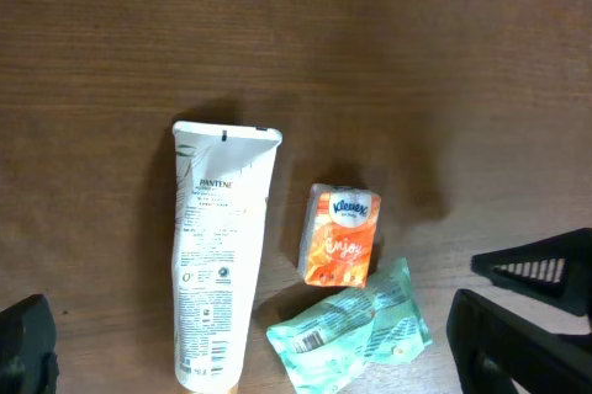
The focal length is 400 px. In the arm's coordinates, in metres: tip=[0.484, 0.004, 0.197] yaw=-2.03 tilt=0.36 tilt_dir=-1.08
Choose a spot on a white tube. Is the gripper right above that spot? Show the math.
White tube: pixel (223, 153)
Spot straight below the gripper: (193, 181)
Offset right in the picture ≈ 0.020 m
Offset up in the picture ≈ 0.018 m
Picture right, in the arm's axes = (cos(yaw), sin(yaw)) = (cos(-2.03), sin(-2.03)) = (-0.443, -0.896)
Picture up, in the arm's axes = (-sin(yaw), cos(yaw)) = (0.896, -0.443)
Move = offset right × picture right + offset up × picture up = 0.020 × (-0.443, -0.896) + 0.018 × (0.896, -0.443) = (0.007, -0.026) m
Goal = tip + move = (0.484, 0.004) + (0.007, -0.026) = (0.491, -0.022) m
Distance to move = √(0.007² + (-0.026)²) = 0.027 m
Lined up (within 0.02 m)? 0.027 ≥ 0.02, so no
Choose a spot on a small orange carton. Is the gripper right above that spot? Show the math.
Small orange carton: pixel (342, 217)
Spot straight below the gripper: (193, 181)
Offset right in the picture ≈ 0.109 m
Offset up in the picture ≈ -0.031 m
Picture right, in the arm's axes = (cos(yaw), sin(yaw)) = (cos(-2.03), sin(-2.03)) = (-0.443, -0.896)
Picture up, in the arm's axes = (-sin(yaw), cos(yaw)) = (0.896, -0.443)
Move = offset right × picture right + offset up × picture up = 0.109 × (-0.443, -0.896) + (-0.031) × (0.896, -0.443) = (-0.076, -0.084) m
Goal = tip + move = (0.484, 0.004) + (-0.076, -0.084) = (0.408, -0.080) m
Distance to move = √((-0.076)² + (-0.084)²) = 0.113 m
Lined up (within 0.02 m)? 0.113 ≥ 0.02, so no
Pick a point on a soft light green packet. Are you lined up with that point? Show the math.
Soft light green packet: pixel (360, 328)
Spot straight below the gripper: (193, 181)
Offset right in the picture ≈ 0.128 m
Offset up in the picture ≈ -0.121 m
Picture right, in the arm's axes = (cos(yaw), sin(yaw)) = (cos(-2.03), sin(-2.03)) = (-0.443, -0.896)
Picture up, in the arm's axes = (-sin(yaw), cos(yaw)) = (0.896, -0.443)
Move = offset right × picture right + offset up × picture up = 0.128 × (-0.443, -0.896) + (-0.121) × (0.896, -0.443) = (-0.165, -0.061) m
Goal = tip + move = (0.484, 0.004) + (-0.165, -0.061) = (0.319, -0.057) m
Distance to move = √((-0.165)² + (-0.061)²) = 0.176 m
Lined up (within 0.02 m)? 0.176 ≥ 0.02, so no
